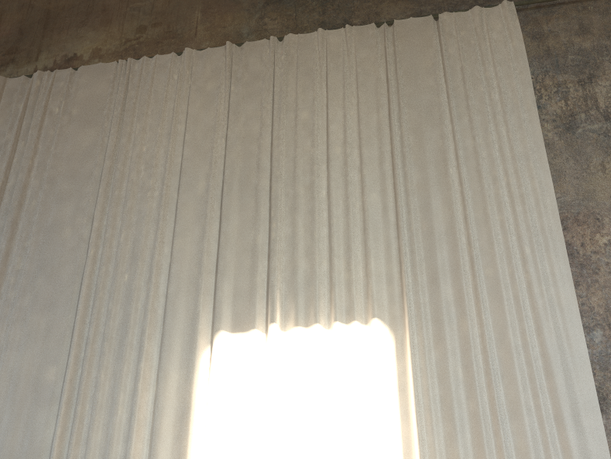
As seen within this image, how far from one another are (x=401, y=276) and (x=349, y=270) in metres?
0.54

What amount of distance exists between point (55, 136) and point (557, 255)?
6324 millimetres

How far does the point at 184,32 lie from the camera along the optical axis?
991 cm

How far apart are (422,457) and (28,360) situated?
13.9 ft

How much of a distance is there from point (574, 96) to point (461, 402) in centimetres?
400

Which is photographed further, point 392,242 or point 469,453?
point 392,242

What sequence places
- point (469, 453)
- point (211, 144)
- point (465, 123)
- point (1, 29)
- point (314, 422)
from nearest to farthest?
point (469, 453) < point (314, 422) < point (465, 123) < point (211, 144) < point (1, 29)

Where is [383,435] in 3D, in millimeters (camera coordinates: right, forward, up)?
(704, 5939, -1844)

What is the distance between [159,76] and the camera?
9246 millimetres

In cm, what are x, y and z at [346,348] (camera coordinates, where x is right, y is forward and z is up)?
(40, 655, -116)

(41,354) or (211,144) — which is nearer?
(41,354)

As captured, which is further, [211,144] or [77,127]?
[77,127]

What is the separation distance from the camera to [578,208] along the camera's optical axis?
7131mm

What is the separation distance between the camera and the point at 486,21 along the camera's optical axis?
8.68 metres

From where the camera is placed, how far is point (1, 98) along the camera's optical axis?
9622 millimetres

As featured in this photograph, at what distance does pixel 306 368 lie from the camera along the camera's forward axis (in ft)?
21.4

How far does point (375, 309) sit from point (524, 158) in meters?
2.39

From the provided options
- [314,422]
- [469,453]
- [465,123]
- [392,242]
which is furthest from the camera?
[465,123]

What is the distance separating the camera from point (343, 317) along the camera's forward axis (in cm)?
675

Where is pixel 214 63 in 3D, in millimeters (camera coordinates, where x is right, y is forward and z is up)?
(-1170, 9195, 2116)

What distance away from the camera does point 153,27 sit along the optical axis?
10110 millimetres

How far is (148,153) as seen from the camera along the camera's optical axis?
852 centimetres

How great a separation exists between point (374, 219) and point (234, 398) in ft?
7.87
